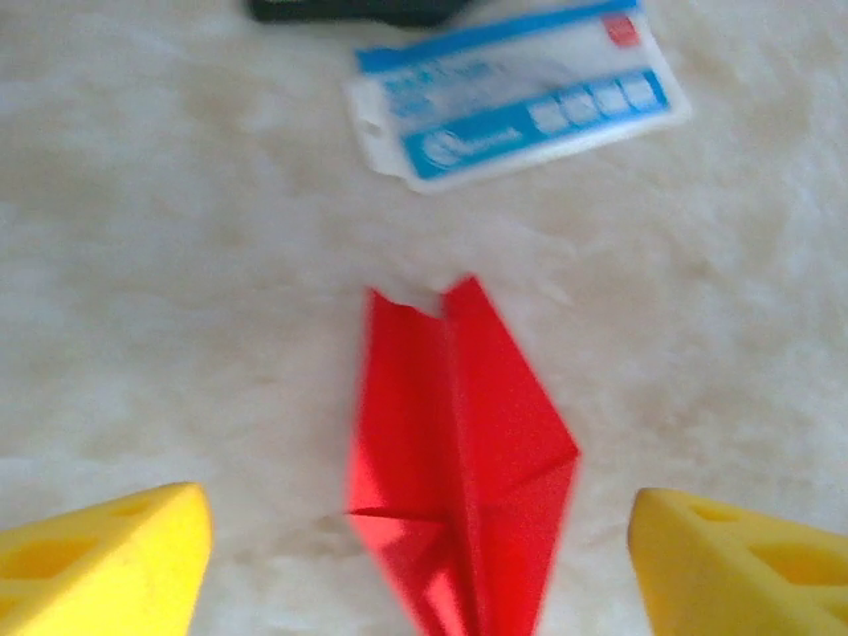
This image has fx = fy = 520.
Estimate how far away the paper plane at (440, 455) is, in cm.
23.0
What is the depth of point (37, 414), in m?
0.221
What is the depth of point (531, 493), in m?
0.229
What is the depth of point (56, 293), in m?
0.232
